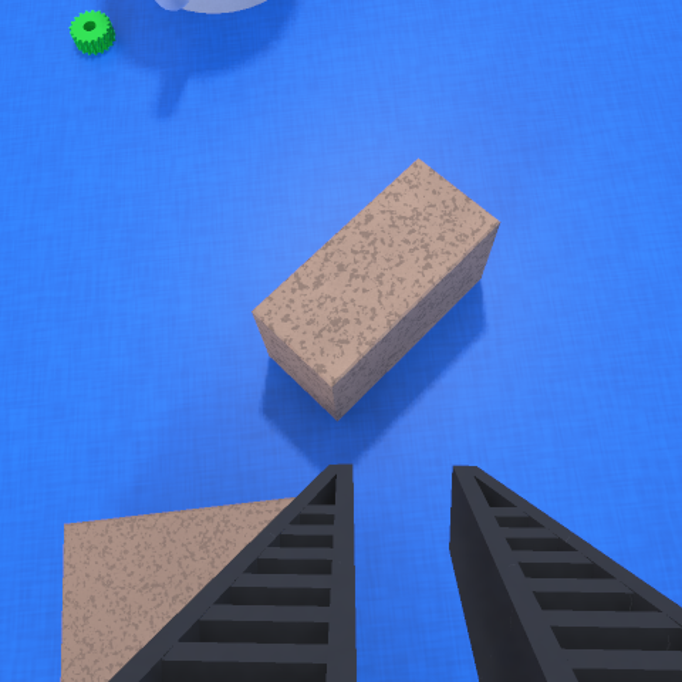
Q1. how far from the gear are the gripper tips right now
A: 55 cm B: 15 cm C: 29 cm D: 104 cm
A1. C: 29 cm

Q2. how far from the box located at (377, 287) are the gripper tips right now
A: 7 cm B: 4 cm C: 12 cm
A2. C: 12 cm

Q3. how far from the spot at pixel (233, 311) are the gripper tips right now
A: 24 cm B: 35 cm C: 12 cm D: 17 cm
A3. D: 17 cm

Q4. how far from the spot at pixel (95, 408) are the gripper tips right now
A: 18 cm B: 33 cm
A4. A: 18 cm

